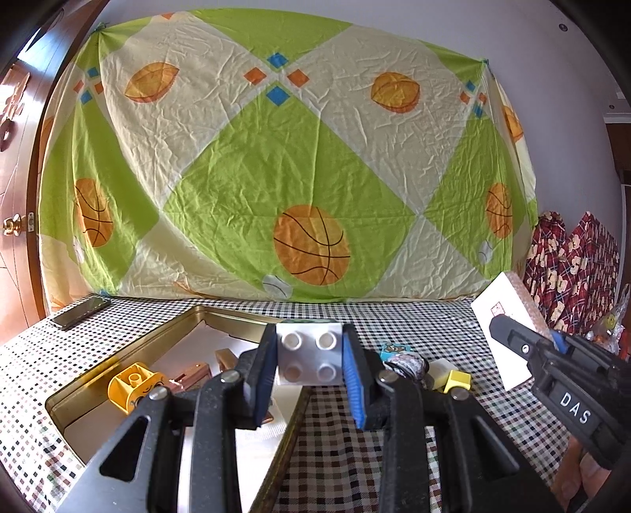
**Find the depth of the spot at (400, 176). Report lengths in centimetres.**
~46.3 centimetres

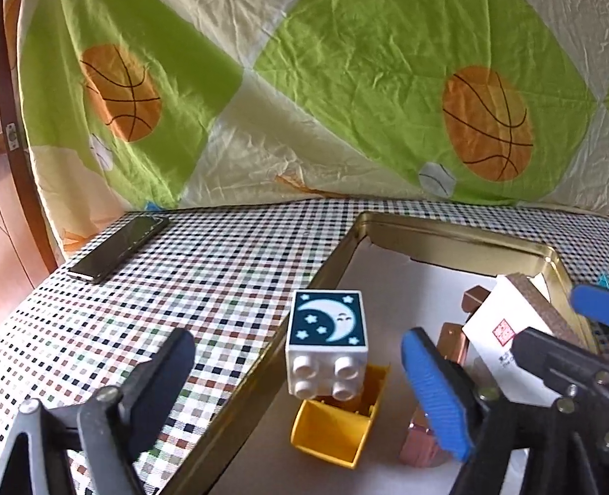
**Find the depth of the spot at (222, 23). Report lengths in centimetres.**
~29.2 centimetres

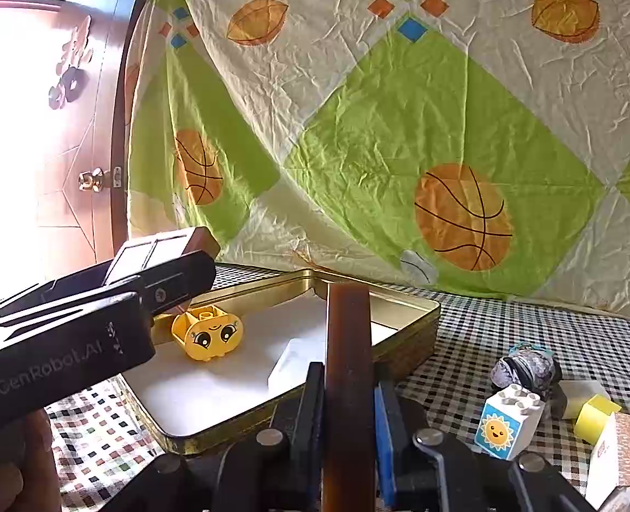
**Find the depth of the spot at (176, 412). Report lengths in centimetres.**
~21.1 centimetres

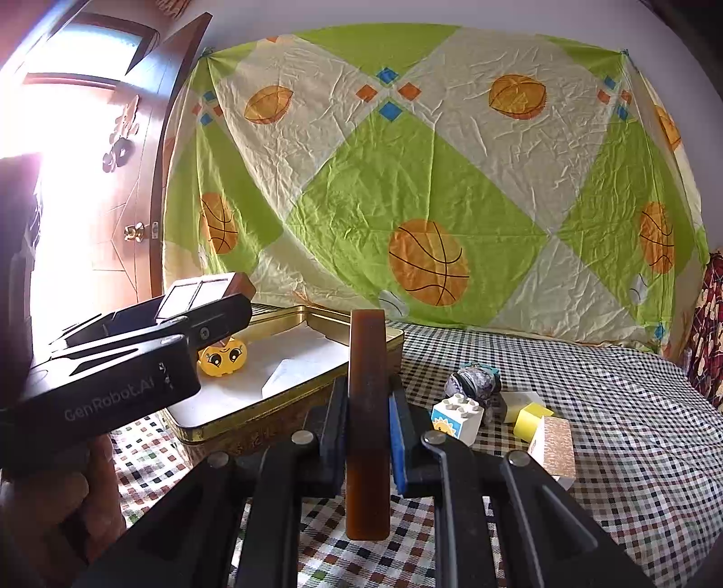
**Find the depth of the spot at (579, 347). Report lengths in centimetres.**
~42.9 centimetres

